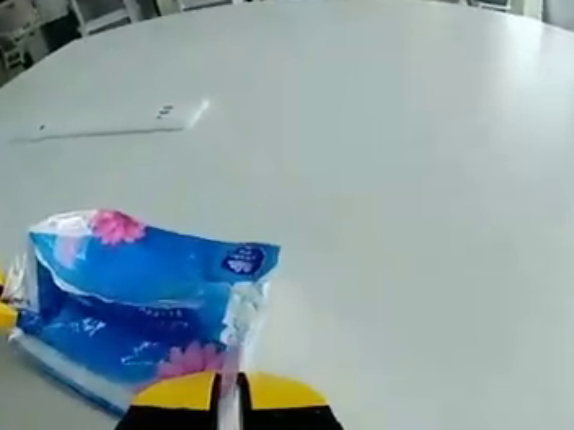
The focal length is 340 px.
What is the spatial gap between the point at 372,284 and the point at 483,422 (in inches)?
3.48

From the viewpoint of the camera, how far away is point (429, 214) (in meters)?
0.192

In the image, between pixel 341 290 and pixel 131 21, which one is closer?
pixel 341 290

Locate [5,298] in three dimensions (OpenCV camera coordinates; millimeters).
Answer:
(-144, 45, 131)

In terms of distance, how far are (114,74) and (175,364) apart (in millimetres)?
486

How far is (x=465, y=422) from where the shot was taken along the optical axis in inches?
4.34

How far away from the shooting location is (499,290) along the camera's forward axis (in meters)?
0.151

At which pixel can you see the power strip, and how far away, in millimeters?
(114, 127), 314 millimeters

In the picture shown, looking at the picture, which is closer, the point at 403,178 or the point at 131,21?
the point at 403,178

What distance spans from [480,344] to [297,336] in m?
0.088

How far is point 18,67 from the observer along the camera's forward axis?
319.9 cm

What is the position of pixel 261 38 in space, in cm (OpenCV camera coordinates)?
(-2.8, -26.1, 46.2)

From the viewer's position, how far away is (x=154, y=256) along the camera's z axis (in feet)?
0.575

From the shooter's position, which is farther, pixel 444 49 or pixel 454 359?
pixel 444 49

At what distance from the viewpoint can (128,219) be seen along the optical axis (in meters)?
0.193

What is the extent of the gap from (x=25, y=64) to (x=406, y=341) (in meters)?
4.909

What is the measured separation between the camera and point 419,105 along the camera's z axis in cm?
28.3

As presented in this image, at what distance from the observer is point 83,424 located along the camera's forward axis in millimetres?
117
